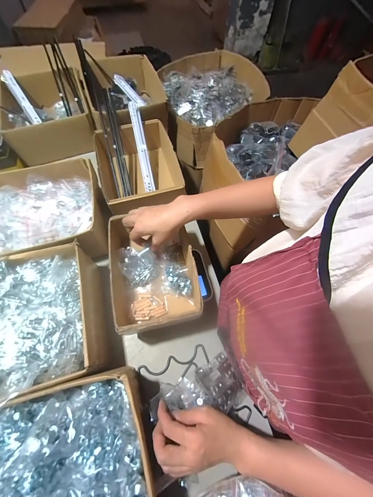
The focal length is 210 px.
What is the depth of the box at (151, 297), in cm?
48.1
